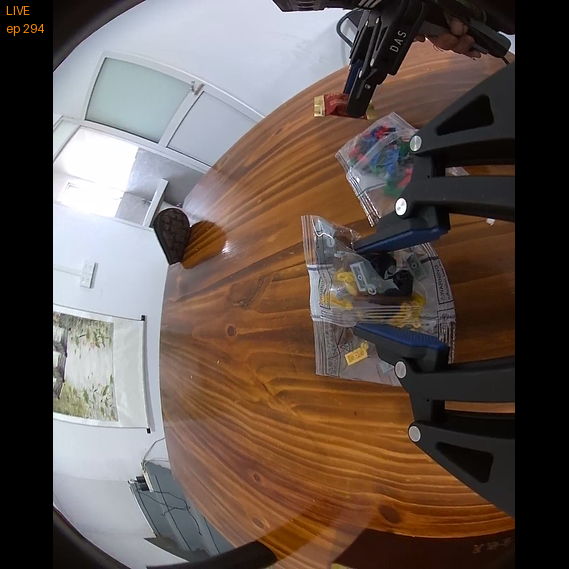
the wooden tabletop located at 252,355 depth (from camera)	23.6 cm
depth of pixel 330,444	15.2 cm
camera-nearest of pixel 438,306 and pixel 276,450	Pixel 438,306
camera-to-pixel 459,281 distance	11.7 cm
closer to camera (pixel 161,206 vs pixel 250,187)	Pixel 250,187
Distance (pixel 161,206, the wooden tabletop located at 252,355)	250.9 cm
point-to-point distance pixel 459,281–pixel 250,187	32.1 cm
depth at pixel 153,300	123.7 cm
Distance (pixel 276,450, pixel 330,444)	7.5 cm
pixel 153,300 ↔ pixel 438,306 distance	157.3 cm
